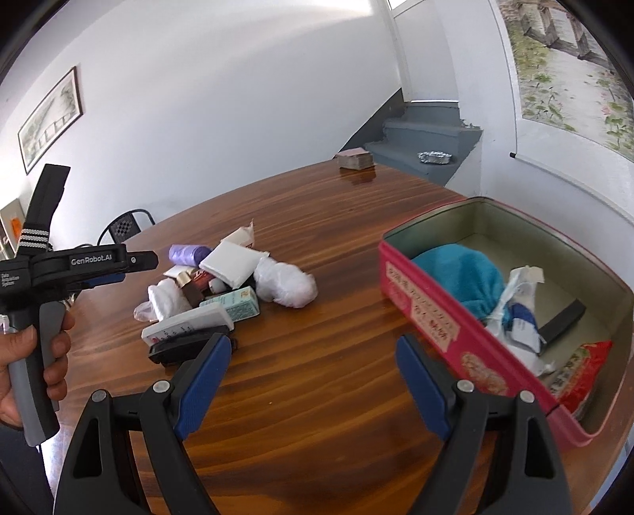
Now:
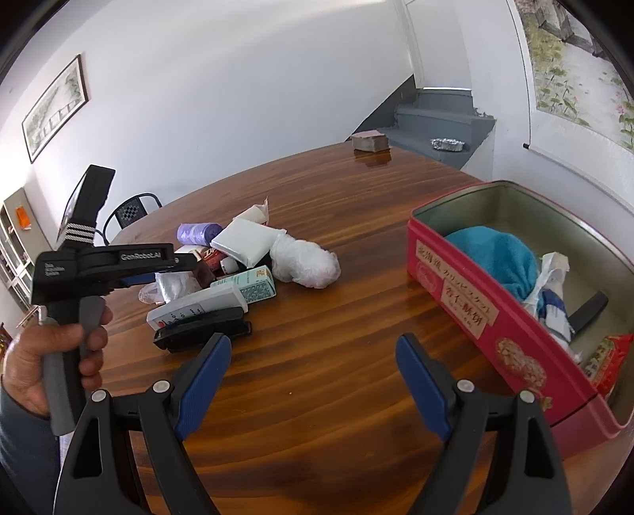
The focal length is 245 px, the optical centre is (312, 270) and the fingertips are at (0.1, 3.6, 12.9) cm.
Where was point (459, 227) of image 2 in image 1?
[432, 246]
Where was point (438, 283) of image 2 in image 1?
[407, 301]
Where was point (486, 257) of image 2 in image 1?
[452, 276]
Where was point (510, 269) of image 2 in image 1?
[475, 286]
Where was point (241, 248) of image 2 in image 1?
[227, 270]
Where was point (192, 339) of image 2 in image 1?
[183, 355]
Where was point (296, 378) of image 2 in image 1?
[277, 389]
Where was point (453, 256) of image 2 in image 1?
[418, 277]
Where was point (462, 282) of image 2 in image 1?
[427, 300]
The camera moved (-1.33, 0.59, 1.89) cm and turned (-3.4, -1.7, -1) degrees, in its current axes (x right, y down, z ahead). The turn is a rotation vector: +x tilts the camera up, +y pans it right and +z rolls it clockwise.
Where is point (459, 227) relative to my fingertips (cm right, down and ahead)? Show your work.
Same point in image 1: (432, 246)
Lens distortion: too large to triangulate
Depth ≈ 22.8 cm
Right of the camera ≈ 15.9 cm
Down from the camera ≈ -4.7 cm
Offset = (right, down, depth) - fingertips = (15.9, -4.7, 22.8) - (0.1, 3.6, 12.9) = (15.8, -8.3, 9.9) cm
If I closed now, would that point be between the fingertips? no
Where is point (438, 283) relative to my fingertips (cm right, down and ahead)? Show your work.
Same point in image 1: (407, 301)
Lens distortion: too large to triangulate
Depth ≈ 17.4 cm
Right of the camera ≈ 9.9 cm
Down from the camera ≈ 1.0 cm
Offset = (right, down, depth) - fingertips = (9.9, 1.0, 17.4) - (0.1, 3.6, 12.9) = (9.8, -2.6, 4.5) cm
If I closed now, would that point be between the fingertips? no
